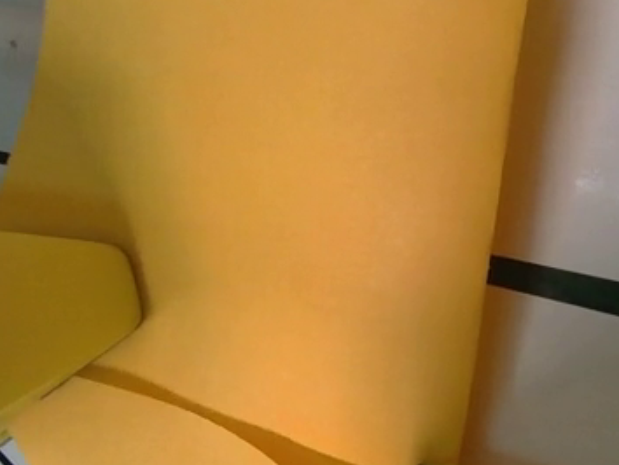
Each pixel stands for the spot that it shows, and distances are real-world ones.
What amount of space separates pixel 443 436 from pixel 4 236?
71 millimetres

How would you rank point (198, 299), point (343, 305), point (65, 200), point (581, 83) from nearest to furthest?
point (581, 83) < point (343, 305) < point (198, 299) < point (65, 200)

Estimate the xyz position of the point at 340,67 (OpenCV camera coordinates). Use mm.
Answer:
(4, -23, 96)

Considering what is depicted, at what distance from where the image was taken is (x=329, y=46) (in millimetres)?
97

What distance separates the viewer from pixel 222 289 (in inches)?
4.70

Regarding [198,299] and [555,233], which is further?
[198,299]

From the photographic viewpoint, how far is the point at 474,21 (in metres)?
0.08

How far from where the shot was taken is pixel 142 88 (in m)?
0.13

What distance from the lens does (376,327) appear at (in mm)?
96

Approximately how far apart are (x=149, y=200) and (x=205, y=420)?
0.135ft

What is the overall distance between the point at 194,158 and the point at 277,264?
2.5 centimetres

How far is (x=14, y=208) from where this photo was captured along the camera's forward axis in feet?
0.55

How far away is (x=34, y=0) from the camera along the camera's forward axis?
0.21 meters

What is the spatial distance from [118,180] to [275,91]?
4.5cm

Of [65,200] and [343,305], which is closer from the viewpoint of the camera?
[343,305]

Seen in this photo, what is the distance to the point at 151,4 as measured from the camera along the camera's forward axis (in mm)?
126

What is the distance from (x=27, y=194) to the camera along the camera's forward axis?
0.16 meters

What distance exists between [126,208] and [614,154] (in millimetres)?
91

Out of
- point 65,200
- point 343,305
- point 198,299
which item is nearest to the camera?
point 343,305

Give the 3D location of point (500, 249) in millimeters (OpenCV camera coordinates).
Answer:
(25, 2, 88)

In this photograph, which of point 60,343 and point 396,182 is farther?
point 60,343

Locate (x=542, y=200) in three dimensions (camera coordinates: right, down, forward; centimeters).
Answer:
(2.9, -0.4, 8.4)

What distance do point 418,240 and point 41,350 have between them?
6.0cm
